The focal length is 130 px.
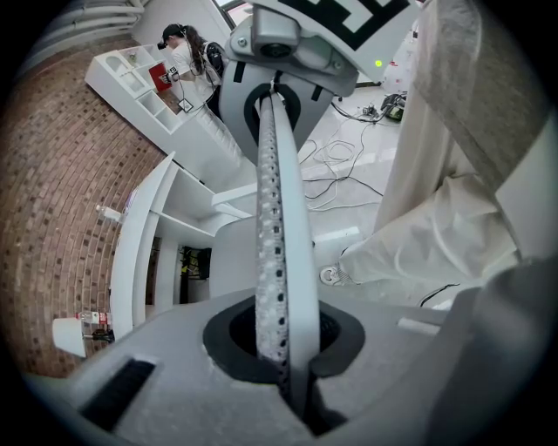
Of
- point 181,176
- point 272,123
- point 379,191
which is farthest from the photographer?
point 379,191

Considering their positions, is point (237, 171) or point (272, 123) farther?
point (237, 171)

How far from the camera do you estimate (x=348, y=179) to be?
0.95 meters

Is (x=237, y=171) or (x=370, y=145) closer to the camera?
(x=370, y=145)

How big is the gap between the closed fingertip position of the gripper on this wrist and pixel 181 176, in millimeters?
929

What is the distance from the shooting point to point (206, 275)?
3.373 feet

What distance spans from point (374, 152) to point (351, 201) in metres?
0.57

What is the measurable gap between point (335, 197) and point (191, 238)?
43.58 inches

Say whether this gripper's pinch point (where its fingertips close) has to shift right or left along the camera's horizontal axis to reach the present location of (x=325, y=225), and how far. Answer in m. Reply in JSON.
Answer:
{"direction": "right", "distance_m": 0.309}

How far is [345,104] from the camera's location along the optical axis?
1.36m

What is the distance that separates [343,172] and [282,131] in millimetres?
1094

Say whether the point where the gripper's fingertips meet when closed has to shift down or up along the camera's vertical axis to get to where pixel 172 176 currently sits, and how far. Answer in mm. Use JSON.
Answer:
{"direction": "up", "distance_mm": 299}

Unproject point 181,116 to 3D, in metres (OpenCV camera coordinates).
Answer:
(-1.356, -1.439, 1.289)

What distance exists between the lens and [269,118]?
9.5 centimetres

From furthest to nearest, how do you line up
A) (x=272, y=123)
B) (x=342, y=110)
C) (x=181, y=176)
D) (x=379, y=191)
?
(x=342, y=110)
(x=379, y=191)
(x=181, y=176)
(x=272, y=123)

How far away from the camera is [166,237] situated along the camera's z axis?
2.700 ft

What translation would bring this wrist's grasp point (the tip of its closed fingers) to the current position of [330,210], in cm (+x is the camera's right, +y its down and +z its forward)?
(35.8, -12.1, 79.8)

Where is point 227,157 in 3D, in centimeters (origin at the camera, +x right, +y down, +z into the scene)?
(-57.5, -69.8, 133.3)

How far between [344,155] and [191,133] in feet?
4.78

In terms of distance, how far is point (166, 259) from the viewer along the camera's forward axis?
811 millimetres

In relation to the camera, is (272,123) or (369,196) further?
(369,196)

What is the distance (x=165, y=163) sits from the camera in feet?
1.88

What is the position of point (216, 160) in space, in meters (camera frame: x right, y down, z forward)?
(-0.718, -0.675, 1.348)

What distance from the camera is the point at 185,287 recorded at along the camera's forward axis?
1057 mm

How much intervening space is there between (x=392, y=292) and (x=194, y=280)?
5.217 feet

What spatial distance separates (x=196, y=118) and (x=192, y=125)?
94 mm

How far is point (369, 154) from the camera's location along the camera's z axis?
3.162ft
